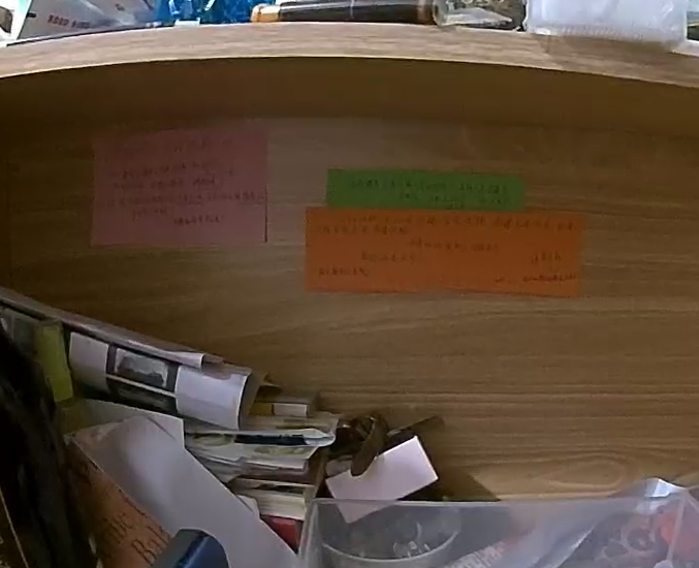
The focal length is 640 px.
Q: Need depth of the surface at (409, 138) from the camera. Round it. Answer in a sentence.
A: The surface at (409, 138) is at a depth of 46cm.
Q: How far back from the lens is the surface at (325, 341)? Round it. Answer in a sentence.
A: Measured from the camera, the surface at (325, 341) is 49cm away.
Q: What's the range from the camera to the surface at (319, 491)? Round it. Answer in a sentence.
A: The range from the camera to the surface at (319, 491) is 42cm.
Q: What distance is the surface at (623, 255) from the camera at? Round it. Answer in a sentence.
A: The surface at (623, 255) is at a depth of 46cm.
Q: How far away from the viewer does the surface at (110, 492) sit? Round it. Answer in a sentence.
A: The camera depth at the surface at (110, 492) is 32cm.
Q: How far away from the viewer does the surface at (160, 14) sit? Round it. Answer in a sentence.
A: The surface at (160, 14) is at a depth of 28cm.
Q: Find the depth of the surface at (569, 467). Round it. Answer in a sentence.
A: The surface at (569, 467) lies at roughly 49cm from the camera.
